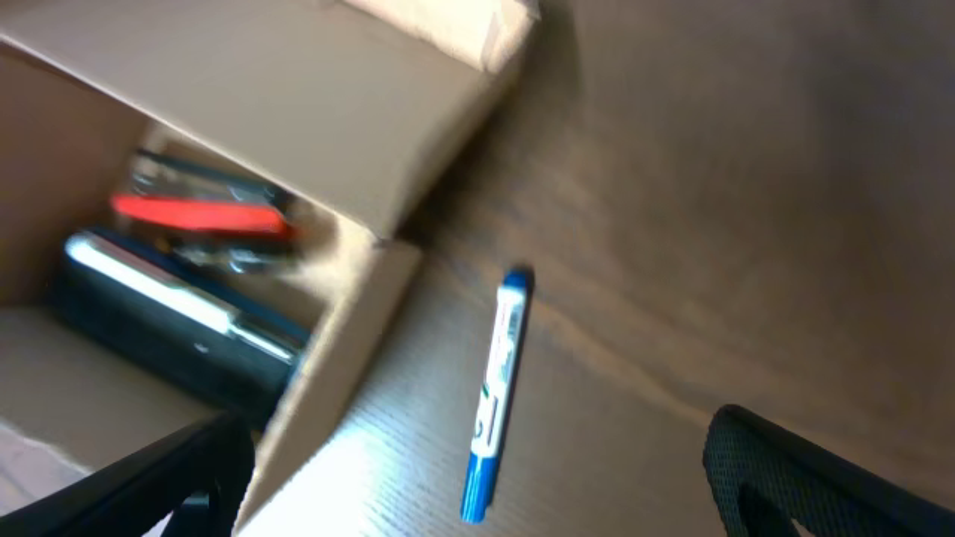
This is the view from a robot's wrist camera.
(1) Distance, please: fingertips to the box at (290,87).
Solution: About 19.2 cm
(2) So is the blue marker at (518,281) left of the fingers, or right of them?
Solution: Right
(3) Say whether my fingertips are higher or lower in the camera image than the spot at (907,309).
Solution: Lower
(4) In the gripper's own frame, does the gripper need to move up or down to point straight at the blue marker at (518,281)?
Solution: Down
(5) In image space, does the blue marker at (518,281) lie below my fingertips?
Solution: No
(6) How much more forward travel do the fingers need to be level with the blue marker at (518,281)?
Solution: About 17.9 cm
